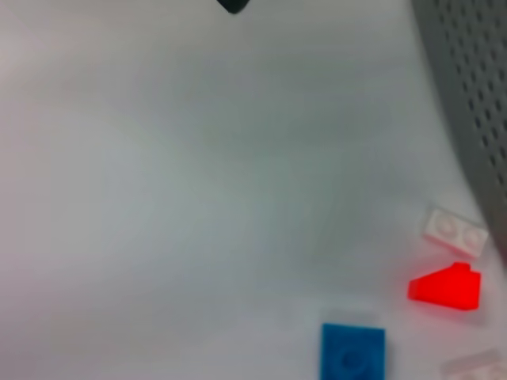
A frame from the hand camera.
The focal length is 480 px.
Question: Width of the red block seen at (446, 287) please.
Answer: 2.0 centimeters.

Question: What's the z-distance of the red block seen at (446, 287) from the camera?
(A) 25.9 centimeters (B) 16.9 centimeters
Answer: (A) 25.9 centimeters

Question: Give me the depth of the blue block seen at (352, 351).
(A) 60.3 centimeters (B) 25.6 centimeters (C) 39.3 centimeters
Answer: (B) 25.6 centimeters

